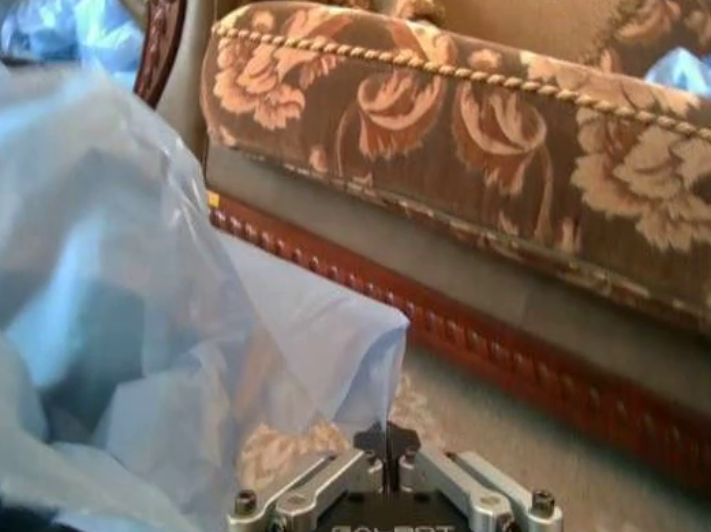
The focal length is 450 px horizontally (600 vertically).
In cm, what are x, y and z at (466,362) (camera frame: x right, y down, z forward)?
(19.3, 12.6, 76.6)

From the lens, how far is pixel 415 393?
820mm

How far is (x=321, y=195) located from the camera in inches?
33.12

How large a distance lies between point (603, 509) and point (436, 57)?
59.3cm

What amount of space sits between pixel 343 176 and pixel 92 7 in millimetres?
880

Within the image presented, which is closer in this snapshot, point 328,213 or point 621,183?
point 621,183

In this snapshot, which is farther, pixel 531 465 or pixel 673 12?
pixel 673 12

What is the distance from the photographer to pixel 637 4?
3.519 feet

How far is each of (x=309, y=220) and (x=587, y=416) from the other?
549 mm

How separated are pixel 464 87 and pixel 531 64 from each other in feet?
0.317

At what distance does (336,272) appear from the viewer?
83.6 centimetres

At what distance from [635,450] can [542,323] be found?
0.202 metres

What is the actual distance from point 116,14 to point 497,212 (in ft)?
3.386

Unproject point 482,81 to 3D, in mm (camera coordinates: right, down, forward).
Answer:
(182, -198, 645)

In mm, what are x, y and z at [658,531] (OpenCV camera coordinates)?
(476, 312, 675)

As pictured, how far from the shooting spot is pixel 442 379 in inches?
34.45

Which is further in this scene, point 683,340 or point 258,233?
point 258,233

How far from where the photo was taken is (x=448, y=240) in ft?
2.495

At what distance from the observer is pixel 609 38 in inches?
42.79

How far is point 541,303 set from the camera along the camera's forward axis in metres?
0.715

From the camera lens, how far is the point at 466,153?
2.139ft
